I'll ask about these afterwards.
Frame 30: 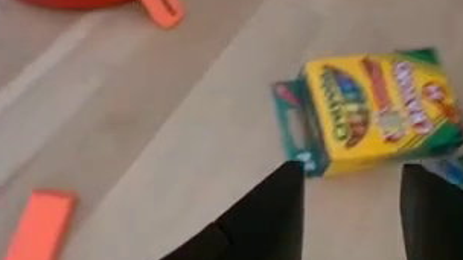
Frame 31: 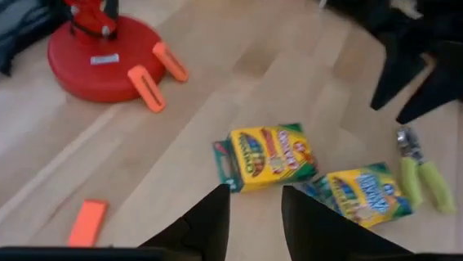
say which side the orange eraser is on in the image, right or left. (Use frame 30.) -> left
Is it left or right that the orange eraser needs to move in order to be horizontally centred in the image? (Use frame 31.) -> right
